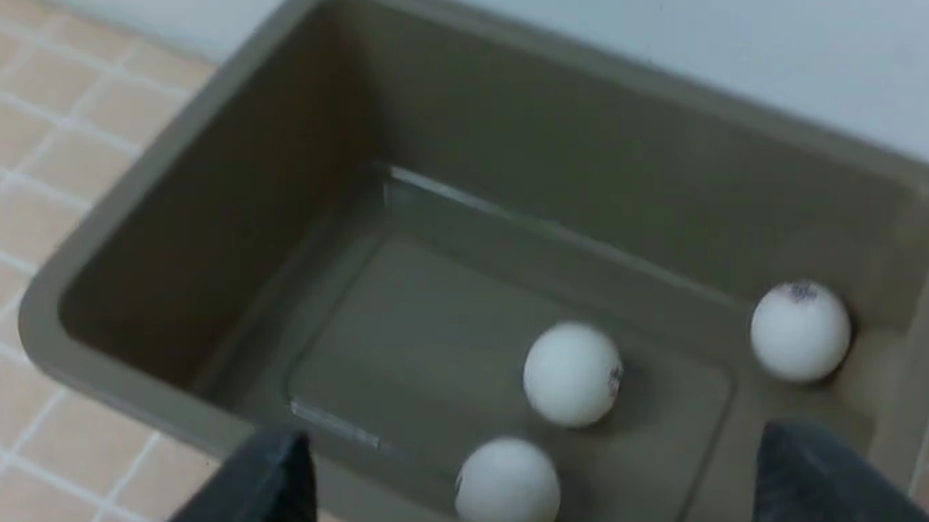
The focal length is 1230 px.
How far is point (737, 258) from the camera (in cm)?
53.9
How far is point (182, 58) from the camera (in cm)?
64.9
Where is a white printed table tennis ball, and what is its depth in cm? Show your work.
Location: (507, 479)
Edges: (463, 466), (558, 510)
Apparent span = √((558 − 463)² + (510 − 466)²) = 105 px
Physical span ≈ 3.9 cm
Depth = focal length × physical span / apparent span = 1230 × 3.9 / 105 = 45.7 cm
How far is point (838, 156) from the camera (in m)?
0.486
